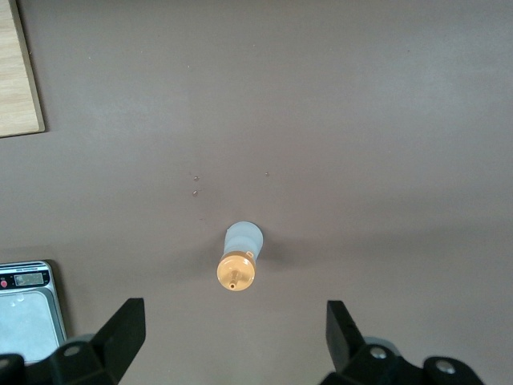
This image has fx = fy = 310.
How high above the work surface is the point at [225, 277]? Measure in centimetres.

16.3

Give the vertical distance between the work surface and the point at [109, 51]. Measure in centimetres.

0.0

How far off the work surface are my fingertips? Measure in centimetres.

41.1

